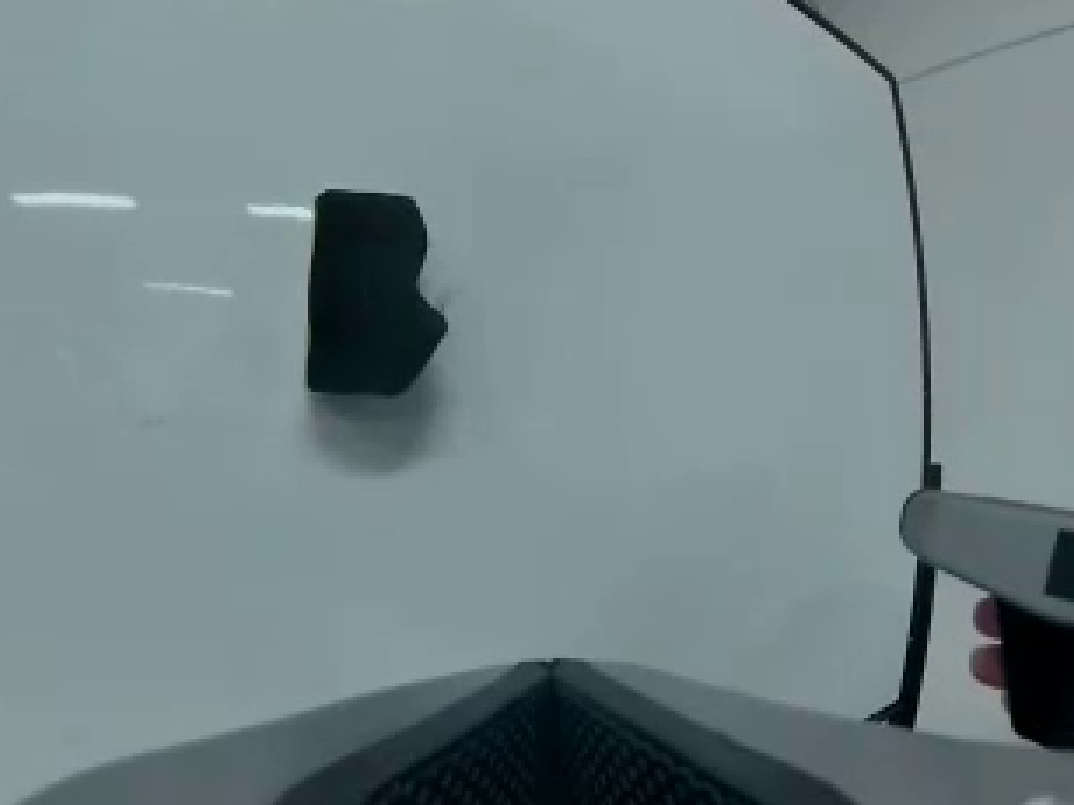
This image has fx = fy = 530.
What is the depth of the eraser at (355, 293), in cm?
27.4
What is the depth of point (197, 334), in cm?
25.0
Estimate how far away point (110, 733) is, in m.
0.212
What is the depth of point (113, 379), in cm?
22.8
